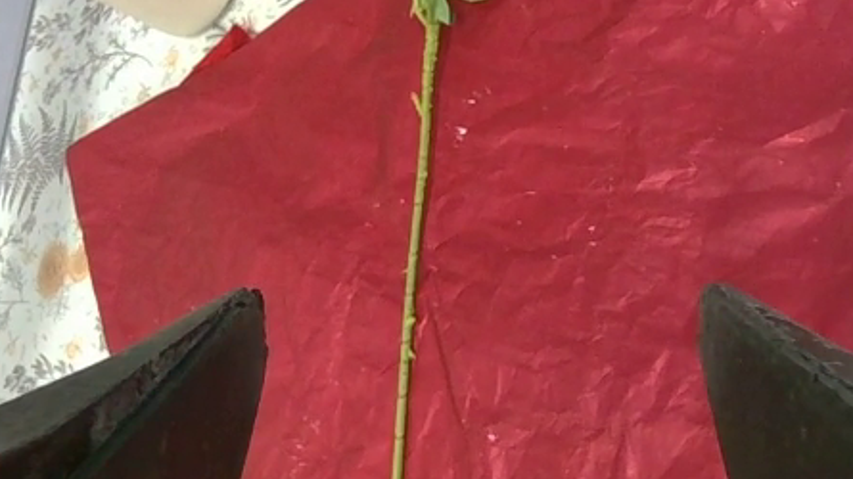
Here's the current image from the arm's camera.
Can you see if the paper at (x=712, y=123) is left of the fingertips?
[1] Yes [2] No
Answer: [2]
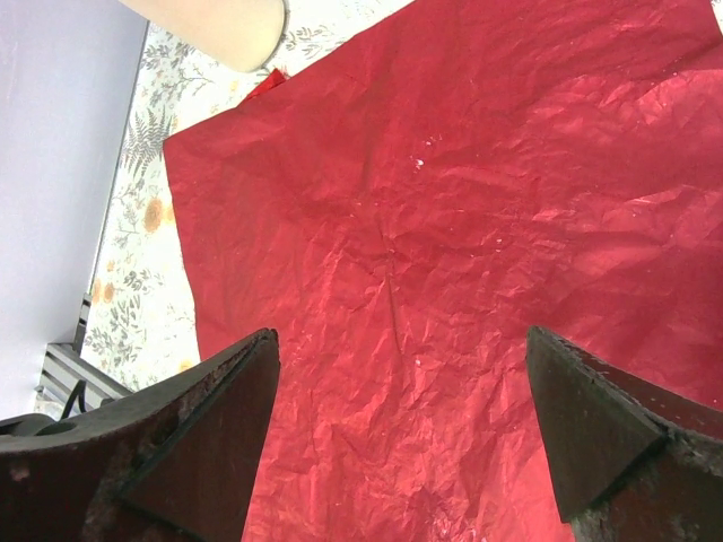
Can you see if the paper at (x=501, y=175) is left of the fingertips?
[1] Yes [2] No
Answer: [2]
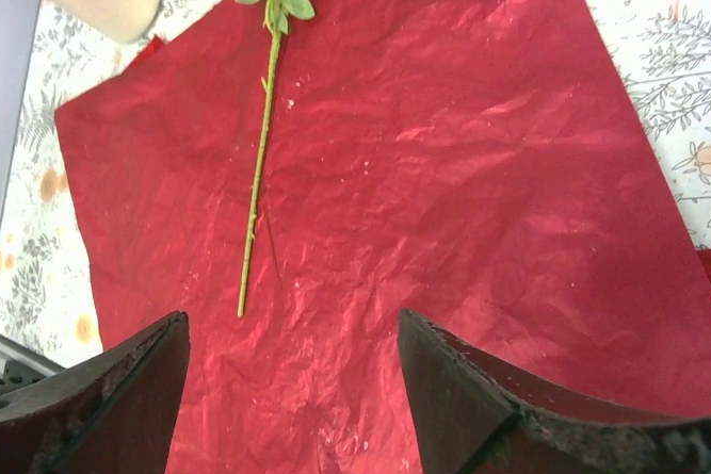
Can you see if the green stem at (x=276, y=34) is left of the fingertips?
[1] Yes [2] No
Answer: [1]
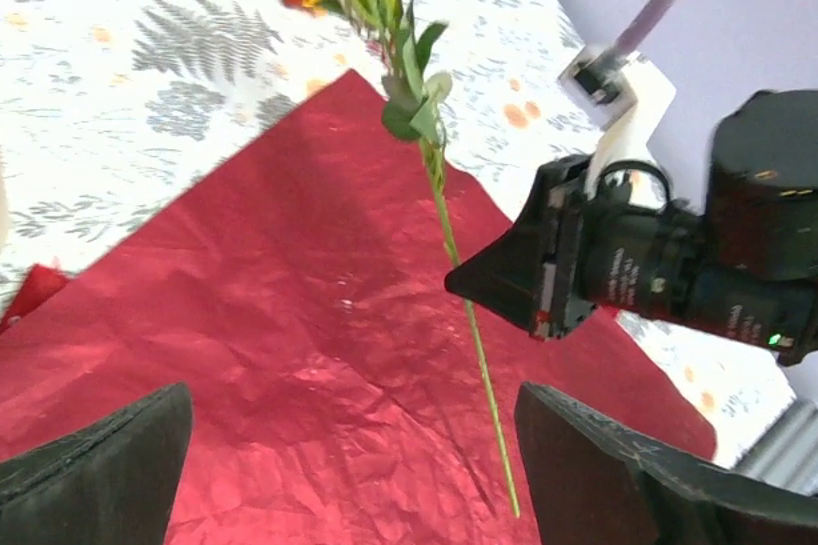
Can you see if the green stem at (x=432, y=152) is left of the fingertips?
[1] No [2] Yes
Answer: [1]
